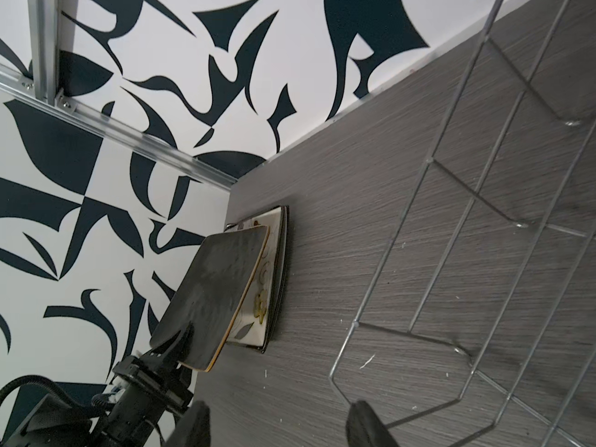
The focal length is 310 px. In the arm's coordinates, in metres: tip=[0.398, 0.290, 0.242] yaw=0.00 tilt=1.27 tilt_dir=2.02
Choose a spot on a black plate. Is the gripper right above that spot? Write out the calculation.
Black plate: at (212, 294)
Where the gripper would land: (546, 432)
Error right in the image ≈ -0.312 m
Error up in the image ≈ 0.172 m
Image right, in the arm's axes = (cos(yaw), sin(yaw)) = (cos(0.00), sin(0.00)) = (1.000, 0.000)
Image up, in the arm's axes = (-sin(yaw), cos(yaw)) = (0.000, 1.000)
Move = error right · image right + error up · image up = -0.312 · (1.000, 0.000) + 0.172 · (0.000, 1.000) = (-0.312, 0.172) m
Target = tip + move = (0.398, 0.290) + (-0.312, 0.172) = (0.086, 0.462) m
Length of the move = √((-0.312)² + 0.172²) = 0.356 m
Lined up (within 0.02 m)? 0.356 ≥ 0.02, so no
